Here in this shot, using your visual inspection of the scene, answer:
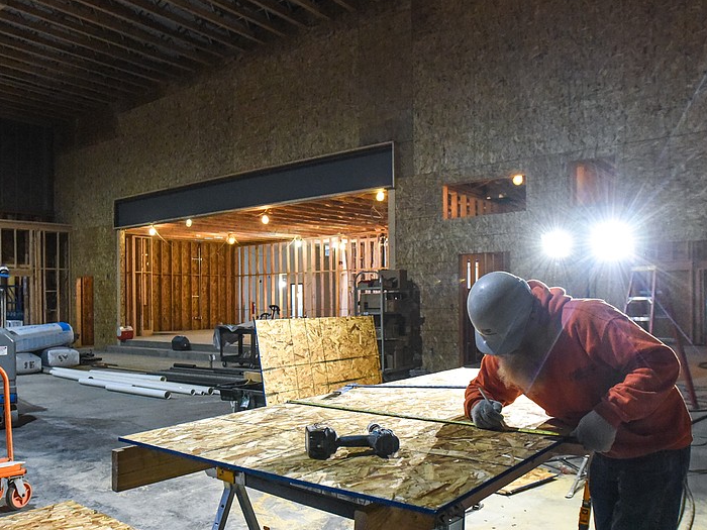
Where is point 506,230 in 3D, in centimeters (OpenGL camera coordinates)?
(274, 59, -1114)

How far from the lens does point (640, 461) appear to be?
2516 mm

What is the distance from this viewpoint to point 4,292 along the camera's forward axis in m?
12.4

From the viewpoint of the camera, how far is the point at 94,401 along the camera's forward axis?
34.5ft

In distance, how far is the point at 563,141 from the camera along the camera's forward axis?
10634mm

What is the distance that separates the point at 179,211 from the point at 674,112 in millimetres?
12528

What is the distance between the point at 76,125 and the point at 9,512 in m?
18.5

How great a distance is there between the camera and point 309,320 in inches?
284

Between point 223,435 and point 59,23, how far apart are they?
14.1 m

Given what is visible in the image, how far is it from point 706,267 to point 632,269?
19.5 ft

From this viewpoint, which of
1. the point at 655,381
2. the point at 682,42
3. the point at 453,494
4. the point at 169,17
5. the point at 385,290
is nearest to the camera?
the point at 453,494

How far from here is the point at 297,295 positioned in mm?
21674

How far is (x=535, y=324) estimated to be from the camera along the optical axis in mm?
2626

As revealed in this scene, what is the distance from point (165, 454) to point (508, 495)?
11.6 ft

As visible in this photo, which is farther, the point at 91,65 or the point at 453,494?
the point at 91,65

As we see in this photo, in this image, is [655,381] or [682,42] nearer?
[655,381]

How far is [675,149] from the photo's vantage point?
31.5ft

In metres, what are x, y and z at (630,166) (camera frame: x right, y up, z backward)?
(4.41, 1.55, -9.99)

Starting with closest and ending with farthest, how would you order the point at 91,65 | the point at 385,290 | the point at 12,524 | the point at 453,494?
the point at 453,494 < the point at 12,524 < the point at 385,290 < the point at 91,65

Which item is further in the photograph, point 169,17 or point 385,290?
point 169,17

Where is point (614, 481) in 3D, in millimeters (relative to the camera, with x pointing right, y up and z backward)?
(1162, -967, -2685)

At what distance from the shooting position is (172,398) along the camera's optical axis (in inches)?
417

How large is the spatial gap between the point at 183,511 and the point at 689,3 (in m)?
9.94
